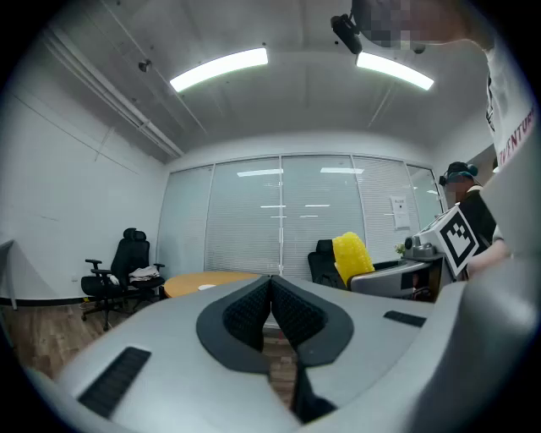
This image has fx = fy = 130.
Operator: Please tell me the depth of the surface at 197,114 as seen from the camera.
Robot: Approx. 204.6 cm.
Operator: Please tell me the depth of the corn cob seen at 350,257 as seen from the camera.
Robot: Approx. 15.8 cm.
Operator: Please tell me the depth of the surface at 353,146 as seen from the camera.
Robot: Approx. 168.0 cm.
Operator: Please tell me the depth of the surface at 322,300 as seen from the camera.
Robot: Approx. 6.9 cm.
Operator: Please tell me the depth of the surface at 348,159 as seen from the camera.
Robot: Approx. 165.2 cm.
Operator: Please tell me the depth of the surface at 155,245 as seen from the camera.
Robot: Approx. 187.2 cm.
